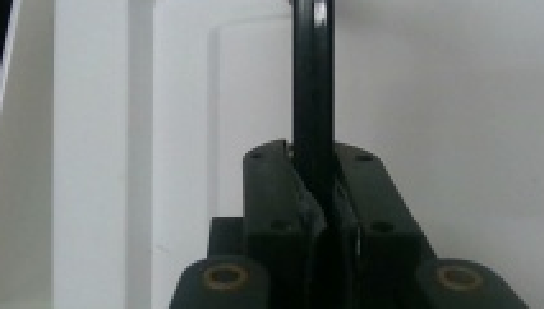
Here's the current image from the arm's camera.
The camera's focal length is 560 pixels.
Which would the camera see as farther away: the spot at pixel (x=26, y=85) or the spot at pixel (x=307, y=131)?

spot at pixel (x=26, y=85)

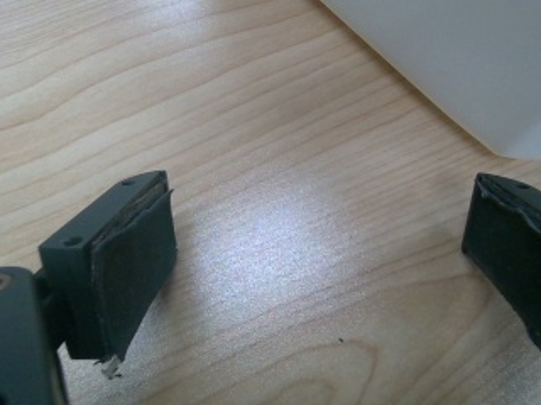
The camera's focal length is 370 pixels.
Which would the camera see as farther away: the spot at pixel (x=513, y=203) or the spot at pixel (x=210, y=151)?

spot at pixel (x=210, y=151)

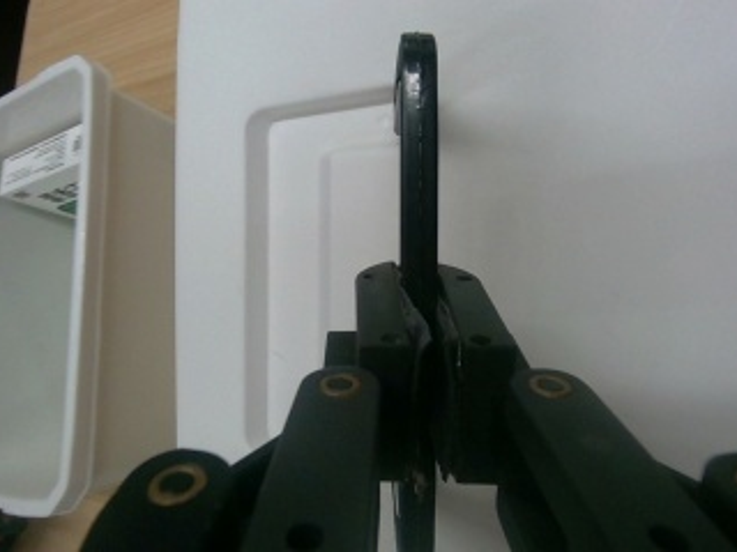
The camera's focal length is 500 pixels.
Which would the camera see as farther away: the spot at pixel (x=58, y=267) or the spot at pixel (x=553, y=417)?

spot at pixel (x=58, y=267)

